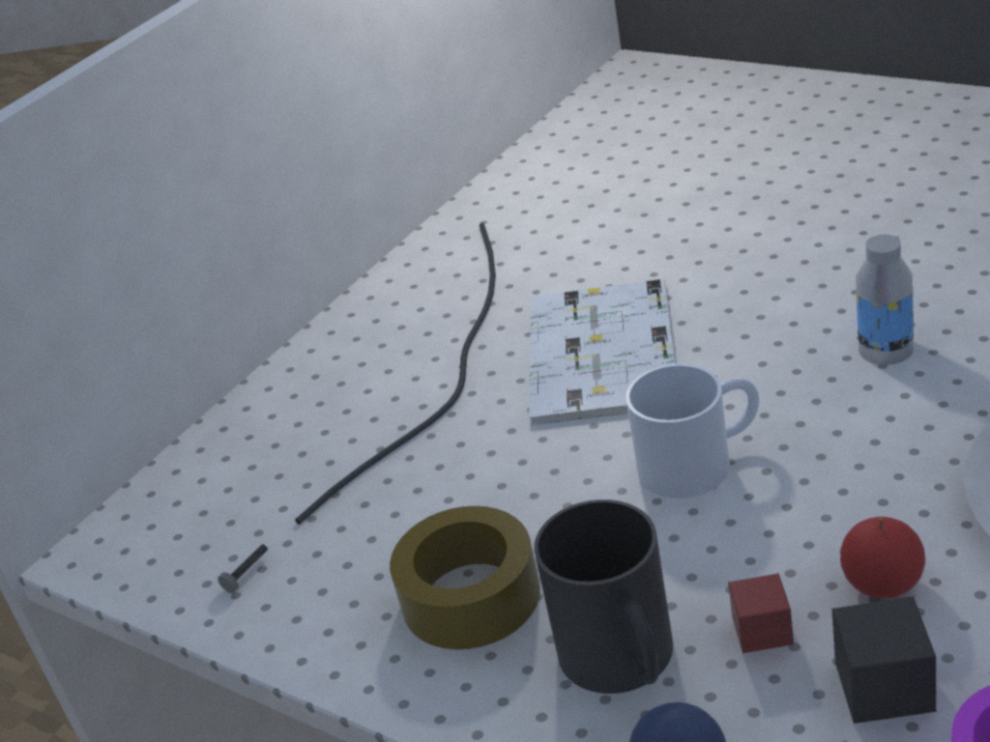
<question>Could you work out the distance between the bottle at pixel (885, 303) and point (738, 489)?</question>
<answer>around 22 cm</answer>
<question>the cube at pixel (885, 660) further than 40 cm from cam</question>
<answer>yep</answer>
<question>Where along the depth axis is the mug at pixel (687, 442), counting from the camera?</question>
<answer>around 120 cm</answer>
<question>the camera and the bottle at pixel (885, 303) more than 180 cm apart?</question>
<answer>nope</answer>
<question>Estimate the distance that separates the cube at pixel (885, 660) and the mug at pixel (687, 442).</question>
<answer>around 28 cm</answer>
